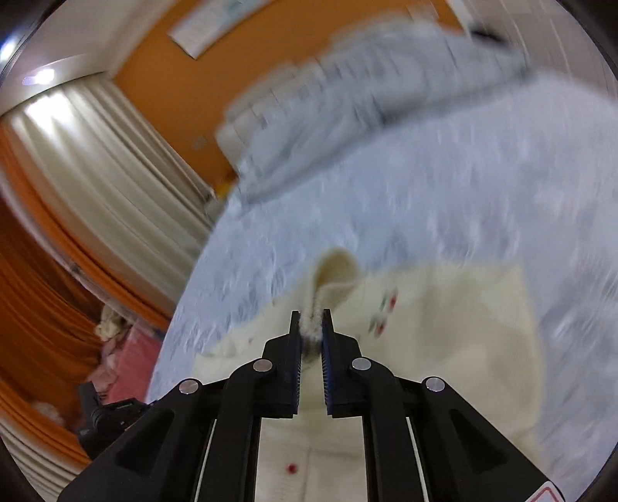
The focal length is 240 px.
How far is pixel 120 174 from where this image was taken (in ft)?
4.079

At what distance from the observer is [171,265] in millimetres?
1427

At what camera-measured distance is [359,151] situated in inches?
26.22

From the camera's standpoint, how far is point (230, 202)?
0.962 meters

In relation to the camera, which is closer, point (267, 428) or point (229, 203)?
point (267, 428)

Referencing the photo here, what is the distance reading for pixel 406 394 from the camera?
6.4 cm

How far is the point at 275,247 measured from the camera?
0.567 meters

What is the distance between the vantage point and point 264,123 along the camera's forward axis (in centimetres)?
120.1

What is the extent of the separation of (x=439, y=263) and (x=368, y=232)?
153 millimetres

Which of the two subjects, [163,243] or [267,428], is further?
[163,243]

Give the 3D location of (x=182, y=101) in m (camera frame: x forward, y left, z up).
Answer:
(1.491, 1.085, 1.342)

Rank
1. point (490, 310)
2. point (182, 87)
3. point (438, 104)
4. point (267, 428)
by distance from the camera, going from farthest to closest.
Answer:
point (182, 87) > point (438, 104) > point (267, 428) > point (490, 310)

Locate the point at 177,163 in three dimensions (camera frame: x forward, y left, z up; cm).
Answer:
(184.6, 123.0, 89.6)

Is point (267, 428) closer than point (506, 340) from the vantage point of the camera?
No

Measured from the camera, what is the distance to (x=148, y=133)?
5.340 feet

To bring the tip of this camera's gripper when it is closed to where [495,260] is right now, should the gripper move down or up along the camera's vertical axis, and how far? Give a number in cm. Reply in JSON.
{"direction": "up", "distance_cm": 3.6}

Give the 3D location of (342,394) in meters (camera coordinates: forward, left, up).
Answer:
(0.068, -0.010, -0.043)

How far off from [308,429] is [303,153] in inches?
31.78

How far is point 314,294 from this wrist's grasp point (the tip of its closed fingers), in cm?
6.6

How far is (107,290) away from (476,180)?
1574 mm

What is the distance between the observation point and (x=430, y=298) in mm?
249

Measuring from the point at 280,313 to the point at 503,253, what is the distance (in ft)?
1.122

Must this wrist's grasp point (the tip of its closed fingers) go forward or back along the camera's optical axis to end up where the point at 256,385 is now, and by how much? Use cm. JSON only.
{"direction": "back", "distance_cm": 6.0}

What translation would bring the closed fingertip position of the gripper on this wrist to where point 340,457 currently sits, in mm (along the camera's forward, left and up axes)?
(50, -29, -163)

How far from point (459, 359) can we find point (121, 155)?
211.8cm

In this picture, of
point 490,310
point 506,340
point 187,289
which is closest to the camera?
point 506,340

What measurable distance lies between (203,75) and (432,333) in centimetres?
211.8
